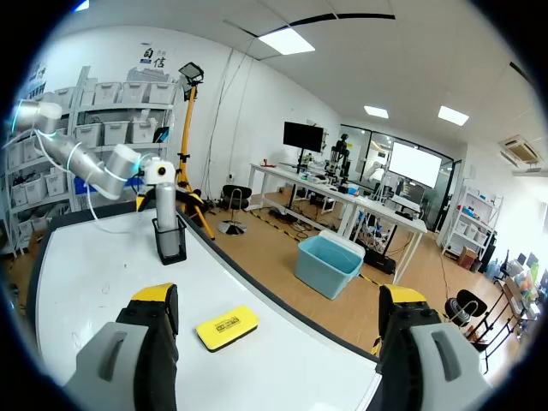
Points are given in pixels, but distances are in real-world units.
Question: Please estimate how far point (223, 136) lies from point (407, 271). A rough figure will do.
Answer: 3.4 m

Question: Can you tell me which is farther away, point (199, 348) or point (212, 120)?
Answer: point (212, 120)

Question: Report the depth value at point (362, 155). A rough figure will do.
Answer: 5.2 m

